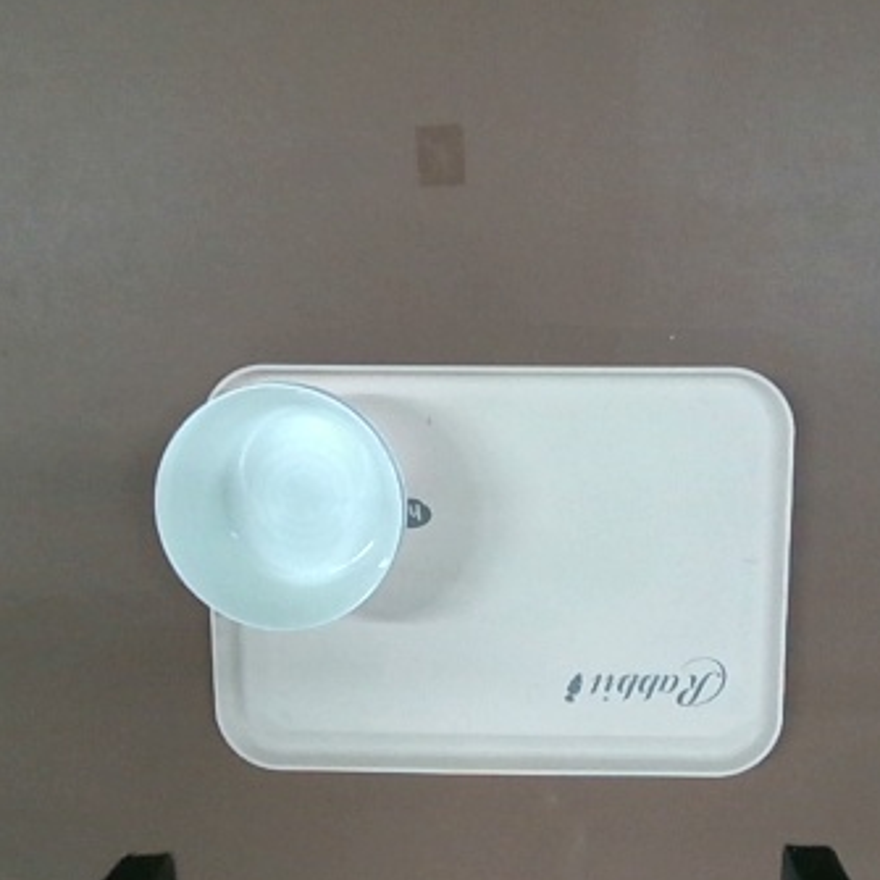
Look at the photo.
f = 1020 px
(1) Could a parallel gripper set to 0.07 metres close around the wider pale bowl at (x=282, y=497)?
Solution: No
